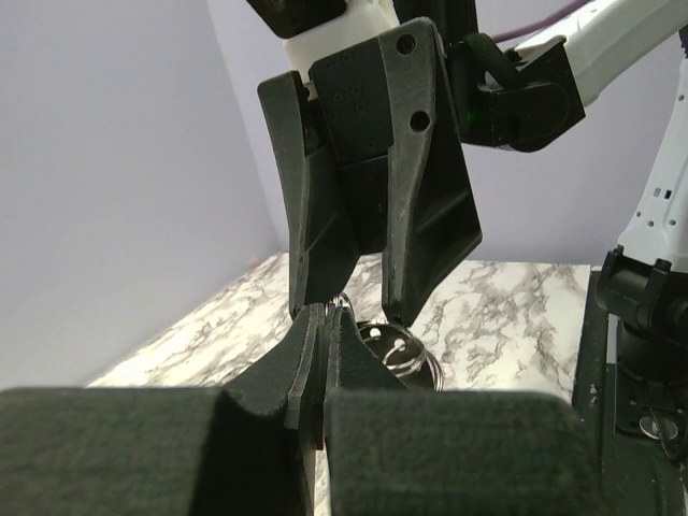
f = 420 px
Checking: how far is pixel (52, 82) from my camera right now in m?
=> 0.640 m
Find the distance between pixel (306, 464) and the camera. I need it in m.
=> 0.087 m
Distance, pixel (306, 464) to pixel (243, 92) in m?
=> 0.993 m
